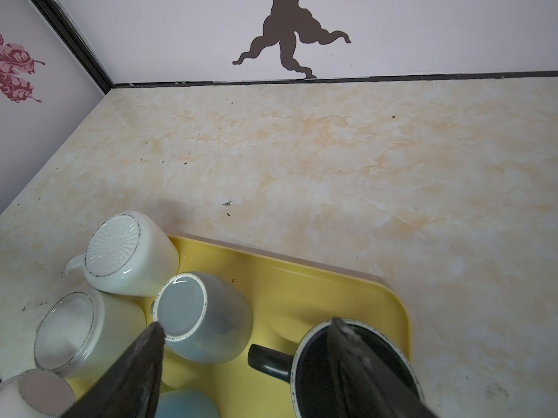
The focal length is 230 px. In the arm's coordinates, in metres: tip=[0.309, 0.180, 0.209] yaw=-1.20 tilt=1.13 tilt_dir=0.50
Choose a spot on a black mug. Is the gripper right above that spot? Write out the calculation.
Black mug: at (303, 369)
Where the gripper would land: (284, 361)
Offset right in the image ≈ 0.015 m
Offset up in the image ≈ -0.005 m
Image right, in the arm's axes = (cos(yaw), sin(yaw)) = (cos(-1.20), sin(-1.20)) = (0.362, -0.932)
Image up, in the arm's axes = (-sin(yaw), cos(yaw)) = (0.932, 0.362)
Move = offset right × image right + offset up × image up = 0.015 × (0.362, -0.932) + (-0.005) × (0.932, 0.362) = (0.001, -0.016) m
Target = tip + move = (0.309, 0.180) + (0.001, -0.016) = (0.310, 0.164) m
Length of the move = √(0.001² + (-0.016)²) = 0.016 m
Lined up (within 0.02 m)? 0.016 < 0.02, so yes
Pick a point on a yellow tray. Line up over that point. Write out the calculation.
Yellow tray: at (296, 295)
Where the gripper would land: (284, 361)
Offset right in the image ≈ 0.011 m
Offset up in the image ≈ 0.069 m
Image right, in the arm's axes = (cos(yaw), sin(yaw)) = (cos(-1.20), sin(-1.20)) = (0.362, -0.932)
Image up, in the arm's axes = (-sin(yaw), cos(yaw)) = (0.932, 0.362)
Move = offset right × image right + offset up × image up = 0.011 × (0.362, -0.932) + 0.069 × (0.932, 0.362) = (0.068, 0.015) m
Target = tip + move = (0.309, 0.180) + (0.068, 0.015) = (0.377, 0.195) m
Length of the move = √(0.068² + 0.015²) = 0.070 m
Lined up already (within 0.02 m)? 0.070 ≥ 0.02, so no
